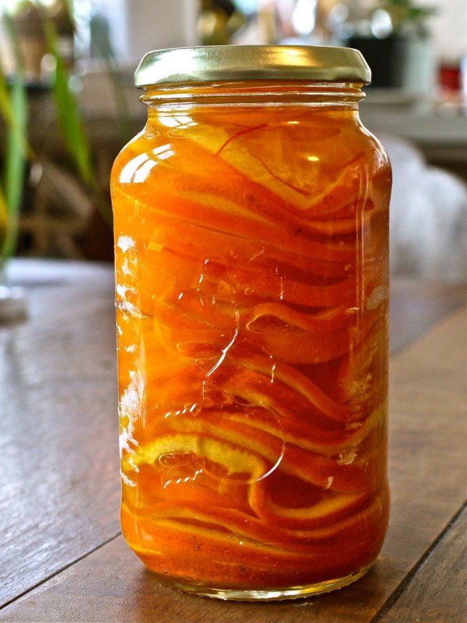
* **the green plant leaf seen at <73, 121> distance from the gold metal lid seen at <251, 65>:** 18 inches
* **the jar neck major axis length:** 3 inches
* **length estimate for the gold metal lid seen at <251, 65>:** 3 inches
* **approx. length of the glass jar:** 7 inches
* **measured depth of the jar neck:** 18 inches
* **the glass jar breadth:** 3 inches
